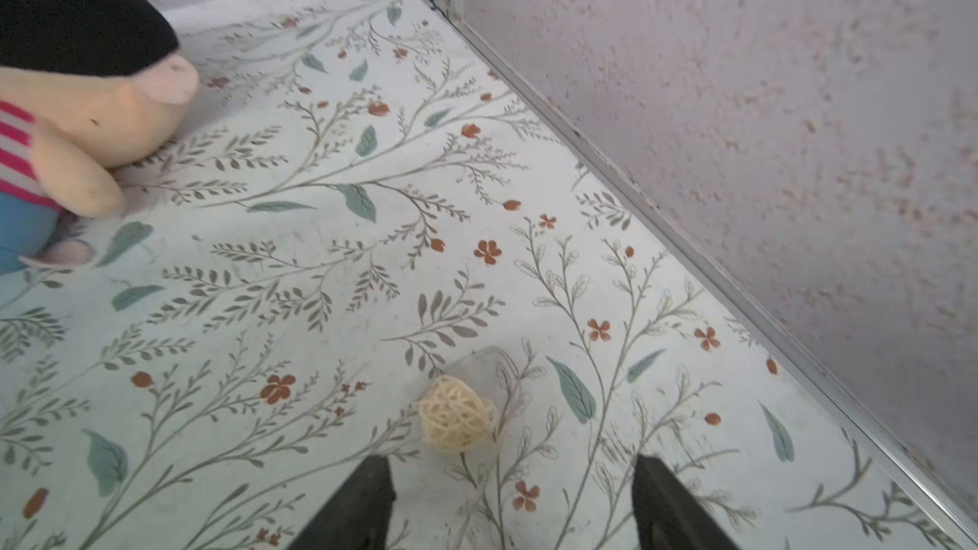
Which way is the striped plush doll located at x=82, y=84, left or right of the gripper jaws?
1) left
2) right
1) left
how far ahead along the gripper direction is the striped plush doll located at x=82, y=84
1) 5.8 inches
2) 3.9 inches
1) 5.8 inches
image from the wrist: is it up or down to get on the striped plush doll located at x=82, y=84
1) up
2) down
1) up
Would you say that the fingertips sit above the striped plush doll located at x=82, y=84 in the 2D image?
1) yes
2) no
2) no
